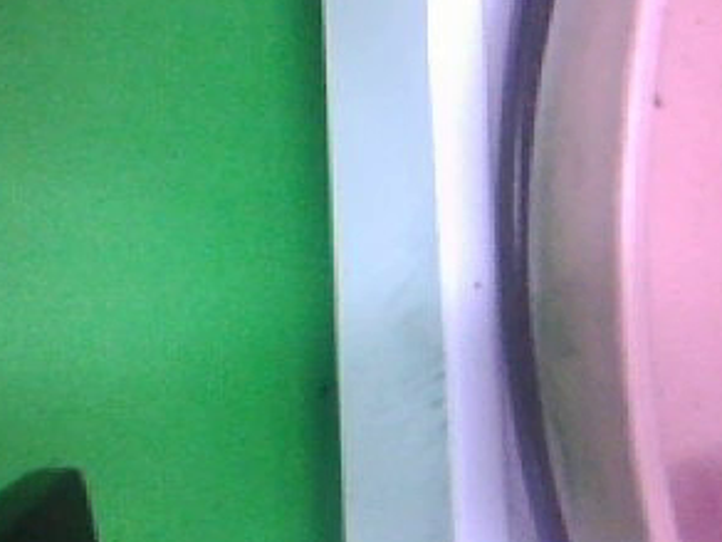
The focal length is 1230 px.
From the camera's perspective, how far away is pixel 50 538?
10.7cm

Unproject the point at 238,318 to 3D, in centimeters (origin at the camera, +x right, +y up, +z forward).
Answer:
(-1.8, -0.7, 18.3)

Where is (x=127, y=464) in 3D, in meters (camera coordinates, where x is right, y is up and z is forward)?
(-0.031, -0.026, 0.174)

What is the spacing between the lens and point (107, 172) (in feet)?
0.569

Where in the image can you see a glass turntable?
(569, 288)

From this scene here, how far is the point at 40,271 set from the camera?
16.8 cm

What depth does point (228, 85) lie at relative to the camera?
0.601 feet

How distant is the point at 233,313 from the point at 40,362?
2.8 cm

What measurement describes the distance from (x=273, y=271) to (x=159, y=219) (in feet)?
0.063

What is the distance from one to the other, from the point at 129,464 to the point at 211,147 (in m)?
0.046

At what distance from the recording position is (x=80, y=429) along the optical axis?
0.560ft

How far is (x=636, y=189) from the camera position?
113mm

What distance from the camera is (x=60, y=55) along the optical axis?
17.0 centimetres

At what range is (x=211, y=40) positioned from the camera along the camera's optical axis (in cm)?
18.2

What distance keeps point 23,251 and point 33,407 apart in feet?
0.067
